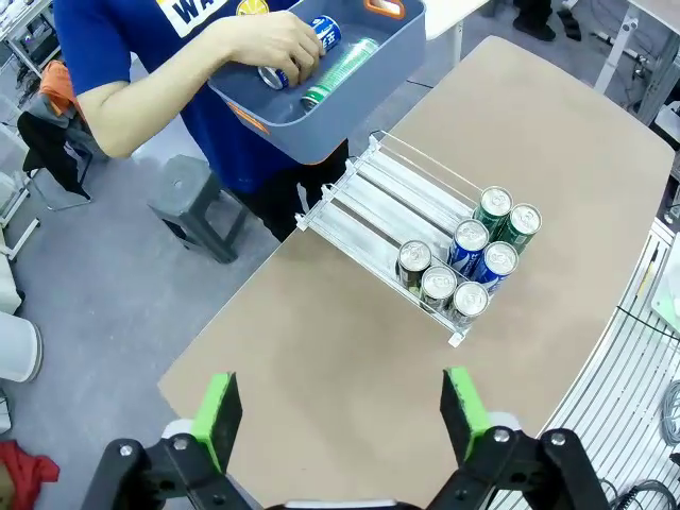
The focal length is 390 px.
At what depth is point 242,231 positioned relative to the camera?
70.17 inches

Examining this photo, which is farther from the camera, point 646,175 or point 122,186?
point 122,186

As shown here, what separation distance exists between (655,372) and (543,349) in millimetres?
388

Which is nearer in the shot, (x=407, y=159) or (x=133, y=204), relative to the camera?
(x=407, y=159)

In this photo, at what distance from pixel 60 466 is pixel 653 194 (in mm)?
2717

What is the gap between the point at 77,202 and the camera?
2048 mm

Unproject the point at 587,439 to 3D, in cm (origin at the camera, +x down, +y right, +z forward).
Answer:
(38.8, 52.6, 63.3)

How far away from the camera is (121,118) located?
0.432m

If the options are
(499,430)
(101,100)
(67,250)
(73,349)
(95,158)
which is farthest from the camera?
(95,158)

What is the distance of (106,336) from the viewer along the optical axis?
5.545 feet

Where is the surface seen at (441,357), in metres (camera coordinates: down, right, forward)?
(0.171, 0.172, 0.628)

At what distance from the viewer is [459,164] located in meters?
0.745

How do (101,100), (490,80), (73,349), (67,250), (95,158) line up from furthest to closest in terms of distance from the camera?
1. (95,158)
2. (67,250)
3. (73,349)
4. (490,80)
5. (101,100)

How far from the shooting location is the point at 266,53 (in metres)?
0.430

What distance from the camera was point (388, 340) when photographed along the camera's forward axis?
2.140 feet

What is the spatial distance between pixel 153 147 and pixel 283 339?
1.968 m

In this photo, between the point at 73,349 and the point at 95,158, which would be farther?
the point at 95,158

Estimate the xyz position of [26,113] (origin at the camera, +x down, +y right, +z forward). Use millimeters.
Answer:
(-726, -1580, 1342)

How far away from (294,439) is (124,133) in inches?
22.01

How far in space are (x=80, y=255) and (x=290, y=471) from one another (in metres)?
1.993

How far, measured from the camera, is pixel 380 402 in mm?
618

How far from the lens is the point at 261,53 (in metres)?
0.430

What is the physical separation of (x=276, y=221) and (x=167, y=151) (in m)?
1.410
